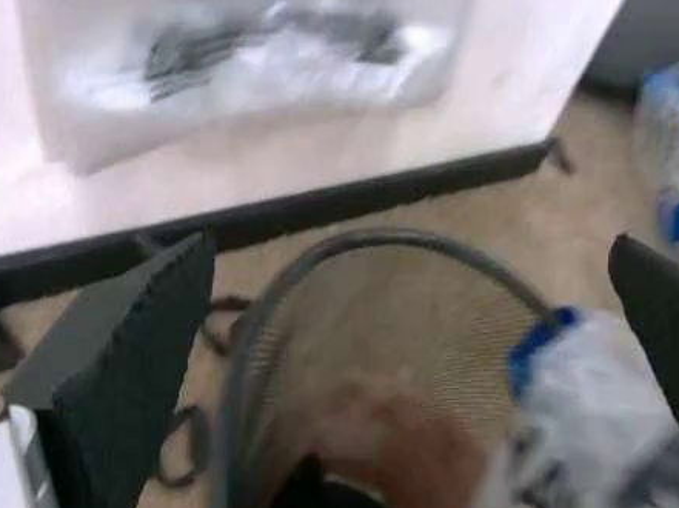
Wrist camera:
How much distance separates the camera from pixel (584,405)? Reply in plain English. Roughly 24.2cm from the viewpoint.
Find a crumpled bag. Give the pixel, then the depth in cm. (579,408), 24.3cm
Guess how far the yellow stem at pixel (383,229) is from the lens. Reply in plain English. I can't answer that: there isn't a yellow stem in the photo.
